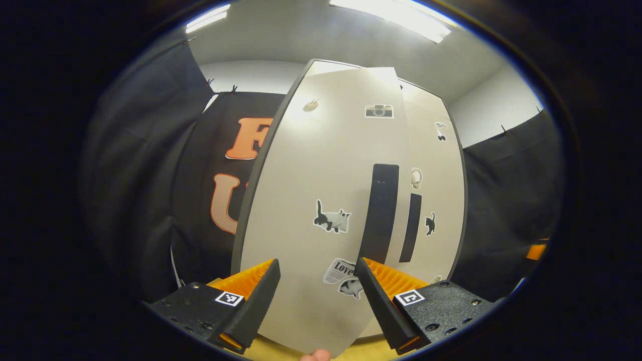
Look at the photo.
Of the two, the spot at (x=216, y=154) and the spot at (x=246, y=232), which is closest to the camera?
The spot at (x=246, y=232)
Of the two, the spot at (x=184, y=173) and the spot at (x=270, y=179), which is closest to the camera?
The spot at (x=270, y=179)
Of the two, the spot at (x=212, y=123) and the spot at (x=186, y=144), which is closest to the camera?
The spot at (x=186, y=144)
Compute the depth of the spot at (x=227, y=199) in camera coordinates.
70 centimetres
